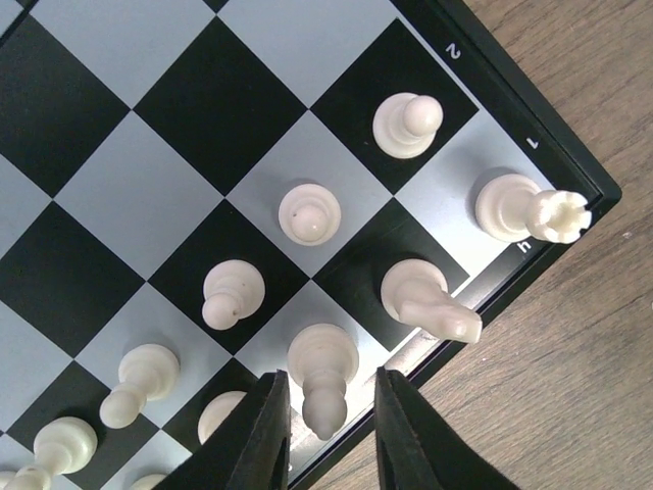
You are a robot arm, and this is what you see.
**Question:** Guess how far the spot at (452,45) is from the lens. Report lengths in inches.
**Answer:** Around 4.0 in.

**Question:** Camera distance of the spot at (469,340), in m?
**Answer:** The depth is 0.082 m.

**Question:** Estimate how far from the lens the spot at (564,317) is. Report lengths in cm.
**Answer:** Depth: 13.3 cm.

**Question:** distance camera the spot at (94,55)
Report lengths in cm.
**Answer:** 9.8 cm.

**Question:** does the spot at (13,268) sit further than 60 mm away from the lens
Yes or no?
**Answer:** yes

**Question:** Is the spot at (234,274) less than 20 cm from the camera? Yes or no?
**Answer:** yes

